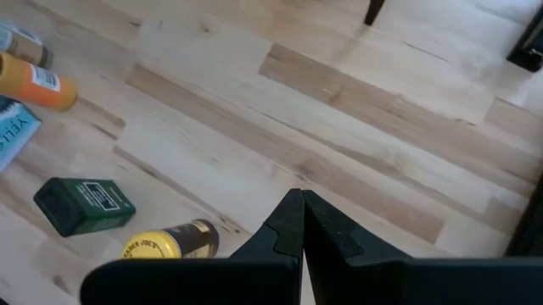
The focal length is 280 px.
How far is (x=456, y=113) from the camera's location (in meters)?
0.302

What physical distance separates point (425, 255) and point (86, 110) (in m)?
0.453

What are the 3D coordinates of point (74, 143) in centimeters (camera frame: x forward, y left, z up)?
(36.4, 27.2, 1.4)

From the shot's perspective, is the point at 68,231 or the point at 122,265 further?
the point at 68,231

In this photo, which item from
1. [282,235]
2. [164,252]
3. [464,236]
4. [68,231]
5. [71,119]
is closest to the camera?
[282,235]

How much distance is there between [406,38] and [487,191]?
0.630 ft

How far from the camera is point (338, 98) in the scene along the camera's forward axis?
0.322m

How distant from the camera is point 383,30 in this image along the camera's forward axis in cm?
32.5

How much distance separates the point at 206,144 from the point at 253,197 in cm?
8.8

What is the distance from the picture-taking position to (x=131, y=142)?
1.155 ft

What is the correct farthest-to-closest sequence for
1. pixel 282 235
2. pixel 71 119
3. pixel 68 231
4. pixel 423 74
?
1. pixel 71 119
2. pixel 423 74
3. pixel 68 231
4. pixel 282 235

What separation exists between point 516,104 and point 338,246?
345 mm

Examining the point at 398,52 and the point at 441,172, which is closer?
the point at 441,172

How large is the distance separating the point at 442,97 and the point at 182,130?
1.011 feet

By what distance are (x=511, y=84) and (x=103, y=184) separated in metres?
0.480

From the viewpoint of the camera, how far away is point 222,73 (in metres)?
0.346

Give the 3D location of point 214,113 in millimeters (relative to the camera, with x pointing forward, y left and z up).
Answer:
(341, 78, 51)

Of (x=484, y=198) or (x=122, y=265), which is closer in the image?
(x=122, y=265)

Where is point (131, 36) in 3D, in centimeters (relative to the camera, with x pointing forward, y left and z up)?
(37.2, 20.0, 16.2)

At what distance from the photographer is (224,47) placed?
1.150 feet

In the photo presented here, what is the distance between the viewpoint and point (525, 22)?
0.304 meters

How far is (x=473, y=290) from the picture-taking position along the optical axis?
0.035m

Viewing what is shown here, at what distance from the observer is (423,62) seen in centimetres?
31.3
